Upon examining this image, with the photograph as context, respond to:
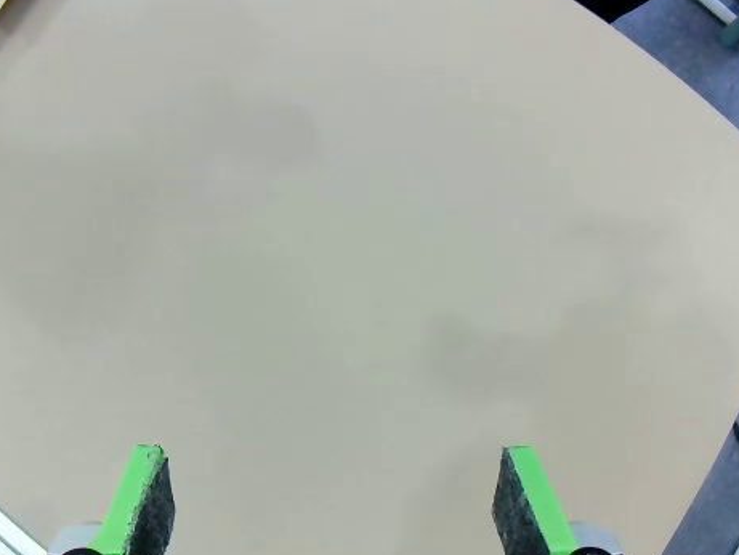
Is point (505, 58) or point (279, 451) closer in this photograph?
point (279, 451)

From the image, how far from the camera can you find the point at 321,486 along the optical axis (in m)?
0.37

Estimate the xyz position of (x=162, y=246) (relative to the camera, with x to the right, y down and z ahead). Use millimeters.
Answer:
(-144, -23, 387)

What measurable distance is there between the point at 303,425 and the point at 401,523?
0.314 feet

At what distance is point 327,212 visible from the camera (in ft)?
1.31

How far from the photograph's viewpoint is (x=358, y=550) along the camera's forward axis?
0.36m

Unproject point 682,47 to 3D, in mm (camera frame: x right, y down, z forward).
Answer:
(874, -654, 1373)

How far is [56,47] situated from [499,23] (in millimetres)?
361

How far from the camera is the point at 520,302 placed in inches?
15.70

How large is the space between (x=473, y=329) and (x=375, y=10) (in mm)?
257

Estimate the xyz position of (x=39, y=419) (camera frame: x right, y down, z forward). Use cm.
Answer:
(-23.8, 10.0, 36.2)

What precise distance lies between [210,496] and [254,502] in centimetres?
3.0

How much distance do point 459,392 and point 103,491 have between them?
10.24 inches

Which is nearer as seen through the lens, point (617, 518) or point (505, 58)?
point (617, 518)

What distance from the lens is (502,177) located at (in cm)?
41.1

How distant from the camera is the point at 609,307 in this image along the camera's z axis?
40.3 centimetres

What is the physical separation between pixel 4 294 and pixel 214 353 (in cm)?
17.3

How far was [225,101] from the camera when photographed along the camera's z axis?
406 mm

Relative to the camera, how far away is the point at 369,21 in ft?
1.39

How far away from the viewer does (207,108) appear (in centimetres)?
40.4
